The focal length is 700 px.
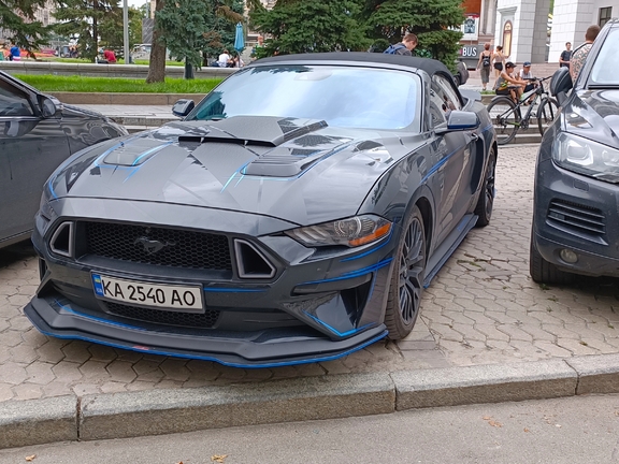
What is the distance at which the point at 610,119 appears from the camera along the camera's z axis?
14.1 ft

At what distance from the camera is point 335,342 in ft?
10.4

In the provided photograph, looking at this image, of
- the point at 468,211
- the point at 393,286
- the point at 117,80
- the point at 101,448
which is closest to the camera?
the point at 101,448

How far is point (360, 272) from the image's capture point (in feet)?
10.5

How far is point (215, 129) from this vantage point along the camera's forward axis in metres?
4.07

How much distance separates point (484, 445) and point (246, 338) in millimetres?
1150

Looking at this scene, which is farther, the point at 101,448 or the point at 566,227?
the point at 566,227

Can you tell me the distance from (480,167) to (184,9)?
16.0 m

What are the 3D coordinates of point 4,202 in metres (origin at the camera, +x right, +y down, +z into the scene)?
(-2.08, -0.20, 4.74)

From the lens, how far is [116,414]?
10.1 feet

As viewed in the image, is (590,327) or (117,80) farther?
(117,80)

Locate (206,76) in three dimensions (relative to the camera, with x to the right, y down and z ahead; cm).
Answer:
(-420, -635, 2852)

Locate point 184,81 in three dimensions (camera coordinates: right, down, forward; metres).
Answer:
(-3.73, -4.49, 20.75)

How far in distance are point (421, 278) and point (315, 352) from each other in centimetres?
120

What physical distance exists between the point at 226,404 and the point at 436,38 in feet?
55.9

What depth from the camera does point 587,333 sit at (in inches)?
163

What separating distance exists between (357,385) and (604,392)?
1331 mm

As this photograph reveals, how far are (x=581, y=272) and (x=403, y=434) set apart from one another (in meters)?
1.75

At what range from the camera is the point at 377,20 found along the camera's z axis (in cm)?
1902

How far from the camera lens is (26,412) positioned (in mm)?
3024

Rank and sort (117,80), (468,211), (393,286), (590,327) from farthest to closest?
(117,80), (468,211), (590,327), (393,286)

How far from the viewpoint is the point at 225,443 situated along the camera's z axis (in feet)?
10.1

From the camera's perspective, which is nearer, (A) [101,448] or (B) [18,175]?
(A) [101,448]
